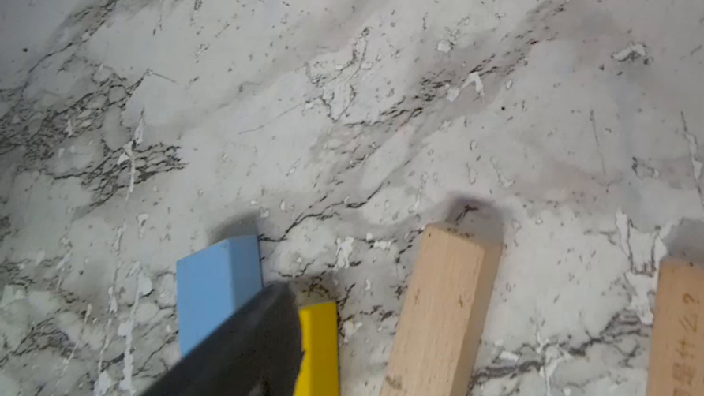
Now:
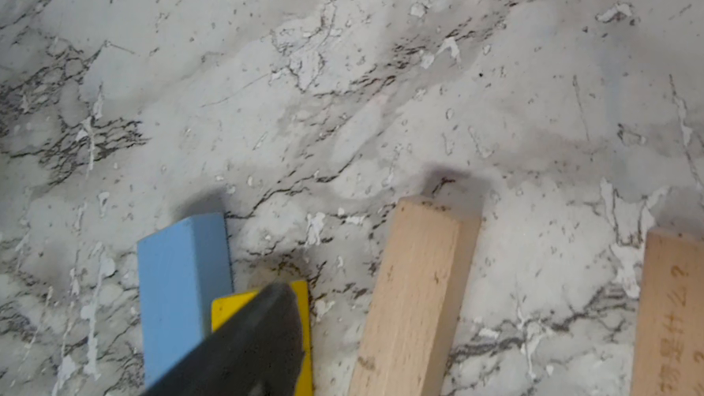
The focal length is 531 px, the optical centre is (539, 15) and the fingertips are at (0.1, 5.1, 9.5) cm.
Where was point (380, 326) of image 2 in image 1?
[406, 346]
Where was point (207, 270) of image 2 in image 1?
[243, 290]
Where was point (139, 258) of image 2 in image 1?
[176, 278]
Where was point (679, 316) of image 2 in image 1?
[690, 342]
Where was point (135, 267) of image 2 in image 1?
[171, 286]
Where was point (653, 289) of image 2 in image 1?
[665, 315]
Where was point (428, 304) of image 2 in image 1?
[452, 326]
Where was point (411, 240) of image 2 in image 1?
[437, 264]
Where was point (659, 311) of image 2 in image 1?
[671, 337]
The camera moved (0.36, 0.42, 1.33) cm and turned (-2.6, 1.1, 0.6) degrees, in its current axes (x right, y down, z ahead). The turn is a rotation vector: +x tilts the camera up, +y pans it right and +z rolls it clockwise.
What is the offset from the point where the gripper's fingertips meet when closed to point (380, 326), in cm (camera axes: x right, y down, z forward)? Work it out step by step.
Same point in image 1: (406, 346)
Lens distortion: small
Corrected for the turn = (406, 346) rotated by (2.6, -1.1, -0.6) degrees = (402, 316)
Shift in x = 402 - 380 = 22 px
Pixels from centre = 402 - 539 = -137 px
Depth = (focal length * move right - pixels from centre * move ahead) / shift = (531 * 0.36 - (-137) * 1.33) / 22 = (191.16 - (-182.21)) / 22 = 373.37 / 22 = 17.0 cm
Right of the camera: about -5.1 cm
Down from the camera: about 9.3 cm
From the fingertips = (right, down, depth) - fingertips = (-5.1, 9.3, 17.0) - (0.1, 5.1, 9.5) = (-5.2, 4.2, 7.5) cm
If I closed now, would that point be between the fingertips? no
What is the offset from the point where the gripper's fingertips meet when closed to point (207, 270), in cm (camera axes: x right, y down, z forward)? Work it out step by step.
Same point in image 1: (243, 290)
Lens distortion: small
Corrected for the turn = (243, 290) rotated by (2.6, -1.1, -0.6) degrees = (239, 266)
Shift in x = 239 - 207 = 32 px
Pixels from centre = 239 - 539 = -300 px
Depth = (focal length * move right - pixels from centre * move ahead) / shift = (531 * 0.36 - (-300) * 1.33) / 32 = (191.16 - (-399)) / 32 = 590.16 / 32 = 18.4 cm
Right of the camera: about -11.6 cm
Down from the camera: about 8.3 cm
From the fingertips = (right, down, depth) - fingertips = (-11.6, 8.3, 18.4) - (0.1, 5.1, 9.5) = (-11.7, 3.2, 8.9) cm
If I closed now, would that point be between the fingertips? no
